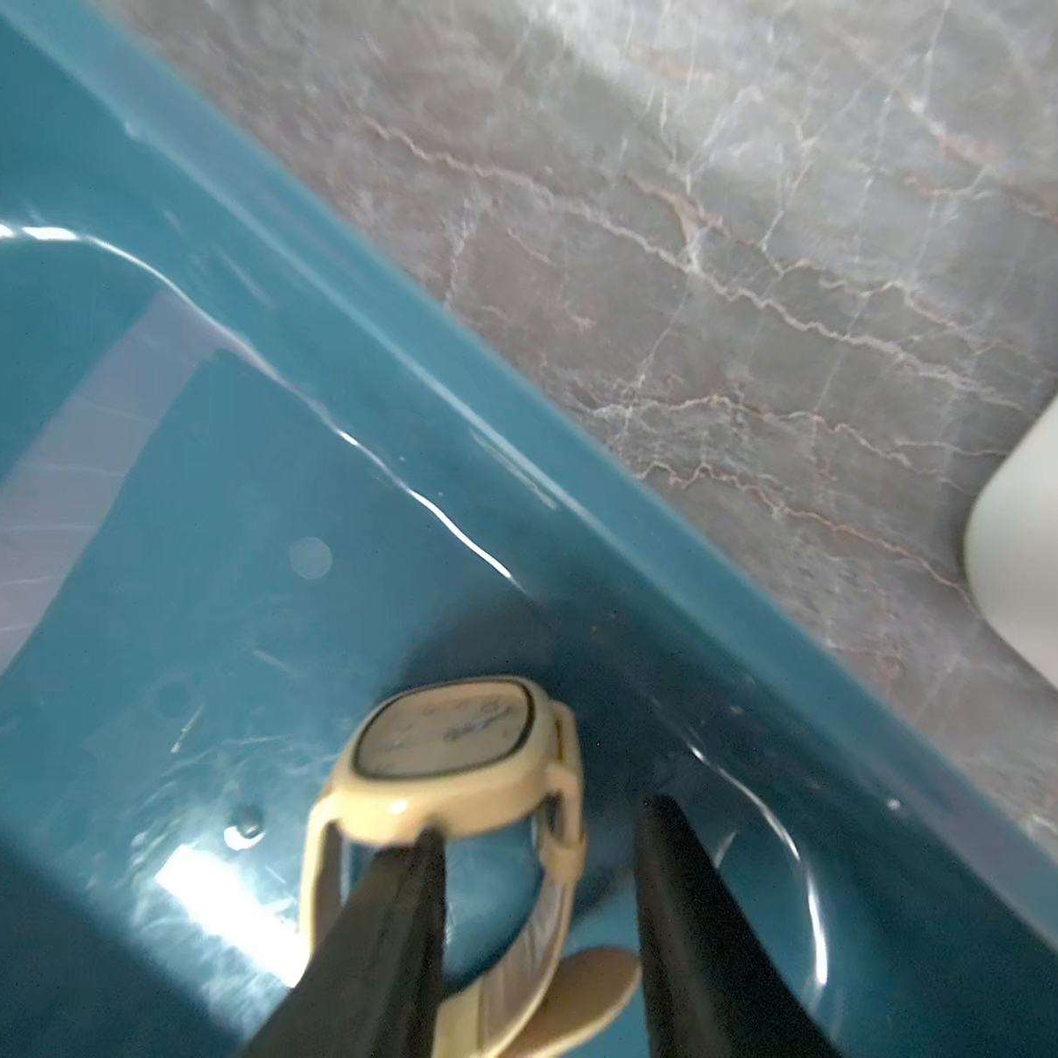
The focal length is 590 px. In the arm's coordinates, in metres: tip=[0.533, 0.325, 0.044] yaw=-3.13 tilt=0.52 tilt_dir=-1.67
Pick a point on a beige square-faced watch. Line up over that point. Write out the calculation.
Beige square-faced watch: at (462, 758)
Going straight down, the gripper lands at: (539, 854)
Gap right in the picture ≈ -0.012 m
Gap up in the picture ≈ 0.020 m
Picture right, in the arm's axes = (cos(yaw), sin(yaw)) = (cos(-3.13), sin(-3.13)) = (-1.000, -0.012)
Picture up, in the arm's axes = (-sin(yaw), cos(yaw)) = (0.012, -1.000)
Move = gap right · picture right + gap up · picture up = -0.012 · (-1.000, -0.012) + 0.020 · (0.012, -1.000) = (0.012, -0.020) m
New position = tip + move = (0.533, 0.325) + (0.012, -0.020) = (0.545, 0.305) m
Length of the move = √(0.012² + (-0.020)²) = 0.023 m
Lined up before moving (within 0.02 m)? 0.023 ≥ 0.02, so no
